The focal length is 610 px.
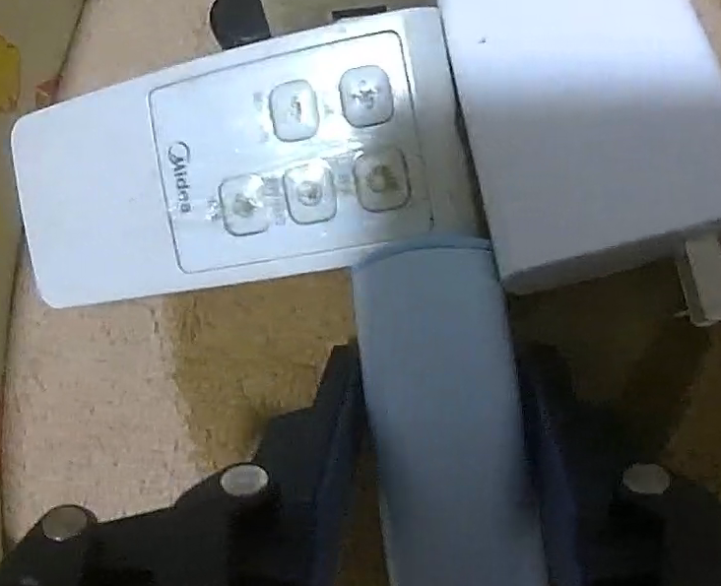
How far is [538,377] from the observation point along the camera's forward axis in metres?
0.103

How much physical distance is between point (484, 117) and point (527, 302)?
3.8cm

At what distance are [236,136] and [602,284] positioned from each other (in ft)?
0.254

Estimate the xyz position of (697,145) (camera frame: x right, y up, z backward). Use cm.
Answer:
(5.7, 2.4, -9.0)

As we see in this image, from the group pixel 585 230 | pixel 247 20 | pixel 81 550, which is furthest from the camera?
pixel 247 20

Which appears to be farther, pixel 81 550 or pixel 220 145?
pixel 220 145

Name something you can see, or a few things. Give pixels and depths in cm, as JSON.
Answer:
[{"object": "remote", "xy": [246, 170], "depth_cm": 11.4}, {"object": "grey bar", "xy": [458, 443], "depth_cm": 9.8}]

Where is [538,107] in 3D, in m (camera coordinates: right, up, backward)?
(0.031, 0.032, -0.100)

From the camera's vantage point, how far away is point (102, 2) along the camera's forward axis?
0.569ft

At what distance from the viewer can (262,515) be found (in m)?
0.081

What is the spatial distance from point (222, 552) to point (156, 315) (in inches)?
3.23

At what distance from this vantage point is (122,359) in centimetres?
14.4

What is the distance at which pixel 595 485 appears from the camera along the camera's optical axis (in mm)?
79

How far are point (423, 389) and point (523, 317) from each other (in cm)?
2.9

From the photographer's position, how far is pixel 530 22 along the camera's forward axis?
0.103 meters

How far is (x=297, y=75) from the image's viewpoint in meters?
0.111

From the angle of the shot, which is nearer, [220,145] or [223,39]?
[220,145]

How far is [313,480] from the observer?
0.087 metres
